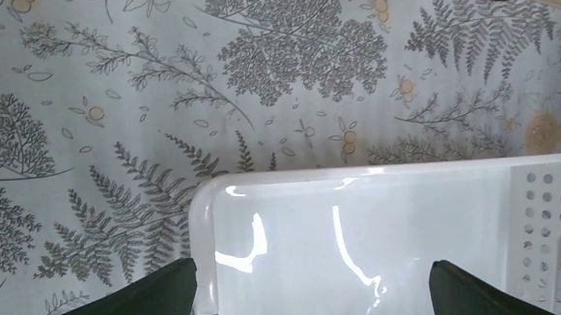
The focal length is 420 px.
How far does the perforated basket at pixel 319,241 sit from the gripper fingertips? Use millimeters. Answer in JSON.
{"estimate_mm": 151}
